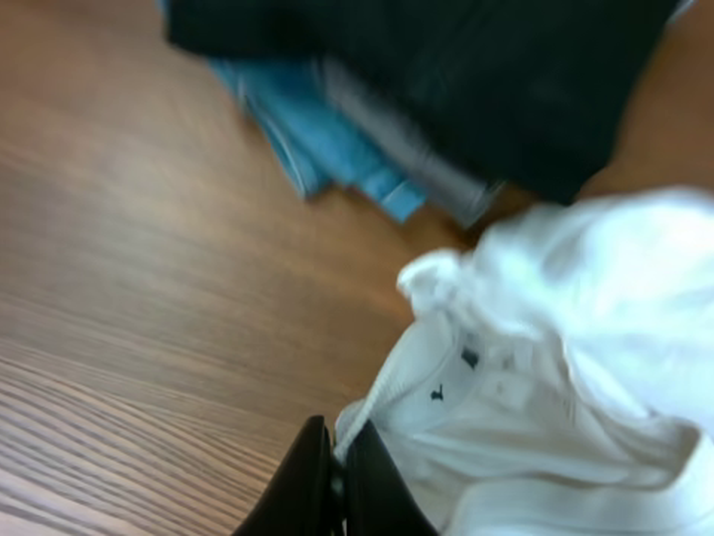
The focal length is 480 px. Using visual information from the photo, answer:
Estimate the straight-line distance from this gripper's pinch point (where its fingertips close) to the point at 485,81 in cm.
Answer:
18.8

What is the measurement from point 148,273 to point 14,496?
168 millimetres

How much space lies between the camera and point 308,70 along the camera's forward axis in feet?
0.947

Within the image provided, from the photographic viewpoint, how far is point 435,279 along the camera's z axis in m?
0.339

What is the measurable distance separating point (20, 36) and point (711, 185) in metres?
0.525

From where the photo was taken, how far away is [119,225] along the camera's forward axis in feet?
1.066

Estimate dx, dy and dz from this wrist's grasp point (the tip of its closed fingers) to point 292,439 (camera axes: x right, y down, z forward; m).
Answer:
(-0.041, 0.085, 0.236)

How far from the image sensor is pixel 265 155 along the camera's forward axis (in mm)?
342

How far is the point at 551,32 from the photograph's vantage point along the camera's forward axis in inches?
9.01

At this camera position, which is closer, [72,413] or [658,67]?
[72,413]

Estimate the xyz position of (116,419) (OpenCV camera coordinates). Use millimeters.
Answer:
(-161, 101, 316)

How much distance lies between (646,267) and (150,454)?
1.225 ft

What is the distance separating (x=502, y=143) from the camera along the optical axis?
0.778ft

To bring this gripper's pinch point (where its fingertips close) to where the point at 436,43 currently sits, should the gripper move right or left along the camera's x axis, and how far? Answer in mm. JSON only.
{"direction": "right", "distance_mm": 40}

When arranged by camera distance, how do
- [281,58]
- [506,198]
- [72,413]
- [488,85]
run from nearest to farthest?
[488,85]
[281,58]
[72,413]
[506,198]

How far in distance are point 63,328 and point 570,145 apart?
1.067 ft

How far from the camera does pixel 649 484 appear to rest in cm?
34.2

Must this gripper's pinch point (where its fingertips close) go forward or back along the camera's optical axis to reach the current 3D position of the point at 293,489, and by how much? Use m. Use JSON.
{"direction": "back", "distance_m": 0.030}

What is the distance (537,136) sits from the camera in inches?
9.18

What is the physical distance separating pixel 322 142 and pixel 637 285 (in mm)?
249

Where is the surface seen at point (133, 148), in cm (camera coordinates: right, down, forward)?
(-15.6, -8.3, 32.9)

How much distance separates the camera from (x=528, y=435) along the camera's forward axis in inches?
12.91

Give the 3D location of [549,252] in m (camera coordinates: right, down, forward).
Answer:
(0.136, -0.011, 0.345)

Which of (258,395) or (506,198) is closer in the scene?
(258,395)

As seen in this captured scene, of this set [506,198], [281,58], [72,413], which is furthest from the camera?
[506,198]

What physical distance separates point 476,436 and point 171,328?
21.6cm
